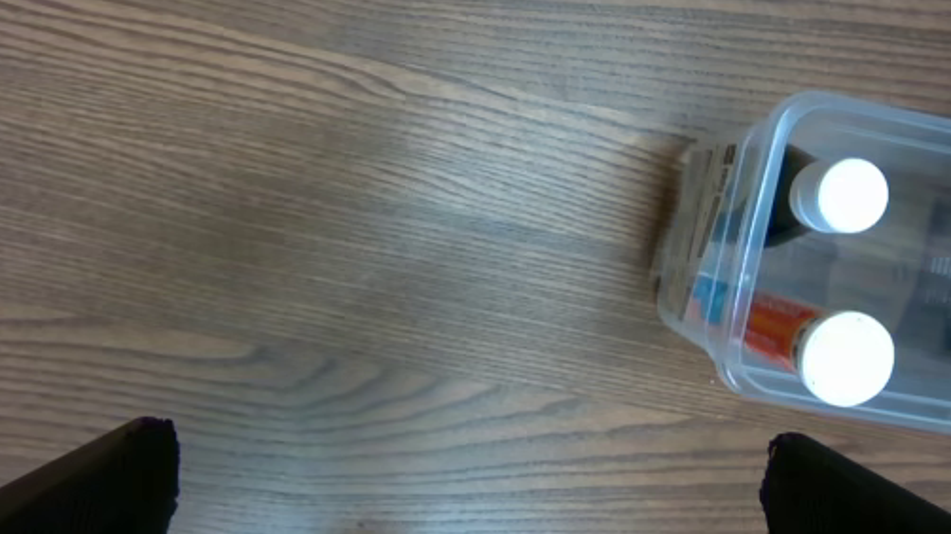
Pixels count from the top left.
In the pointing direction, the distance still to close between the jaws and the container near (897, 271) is 253 mm.
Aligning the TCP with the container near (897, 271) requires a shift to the right.
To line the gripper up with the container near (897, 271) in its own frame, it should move 260 mm right and 110 mm down.
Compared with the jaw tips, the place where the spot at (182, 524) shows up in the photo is lower.
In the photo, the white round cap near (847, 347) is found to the right of the gripper.
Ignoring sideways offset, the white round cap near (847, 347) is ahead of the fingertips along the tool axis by 107 mm.
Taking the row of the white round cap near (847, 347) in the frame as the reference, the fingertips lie below it.
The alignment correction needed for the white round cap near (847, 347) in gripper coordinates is 135 mm right and 58 mm down.
